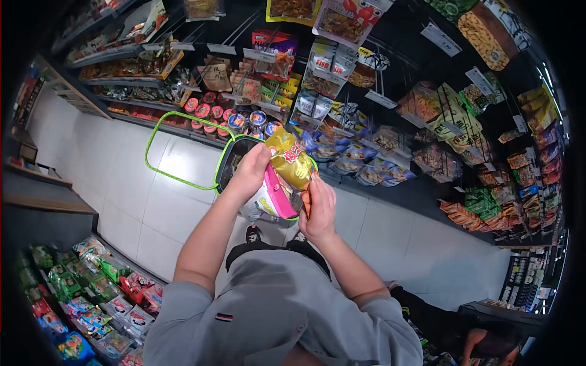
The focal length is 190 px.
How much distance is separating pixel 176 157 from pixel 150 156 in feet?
0.915

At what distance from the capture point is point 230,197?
0.345m

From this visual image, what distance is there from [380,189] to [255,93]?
46.61 inches

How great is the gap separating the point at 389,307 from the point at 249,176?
38.9 centimetres

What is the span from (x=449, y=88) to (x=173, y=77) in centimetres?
147.3

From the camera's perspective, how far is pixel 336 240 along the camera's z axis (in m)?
0.407

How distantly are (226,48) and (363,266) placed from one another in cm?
70.6

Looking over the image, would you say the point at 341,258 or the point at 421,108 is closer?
the point at 341,258

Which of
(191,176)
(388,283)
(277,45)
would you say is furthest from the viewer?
(388,283)

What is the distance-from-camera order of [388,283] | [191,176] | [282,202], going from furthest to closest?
1. [388,283]
2. [191,176]
3. [282,202]

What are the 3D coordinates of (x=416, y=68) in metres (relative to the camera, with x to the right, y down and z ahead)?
(0.567, -0.528, 0.572)

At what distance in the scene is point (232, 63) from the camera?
822mm

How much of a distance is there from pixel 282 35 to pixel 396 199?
1.496 metres

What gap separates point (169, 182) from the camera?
131.0cm

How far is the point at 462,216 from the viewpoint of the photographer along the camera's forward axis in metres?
1.195

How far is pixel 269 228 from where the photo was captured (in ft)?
4.235

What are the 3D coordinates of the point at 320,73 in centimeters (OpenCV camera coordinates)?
(9.0, -32.7, 47.2)

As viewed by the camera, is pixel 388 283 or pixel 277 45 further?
pixel 388 283

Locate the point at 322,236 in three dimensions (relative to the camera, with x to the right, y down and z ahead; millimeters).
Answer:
(69, 106, 383)

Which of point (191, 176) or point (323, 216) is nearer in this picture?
point (323, 216)

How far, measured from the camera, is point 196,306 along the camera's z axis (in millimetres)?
219

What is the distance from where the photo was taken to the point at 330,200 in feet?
1.276

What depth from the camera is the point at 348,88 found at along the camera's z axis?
827mm
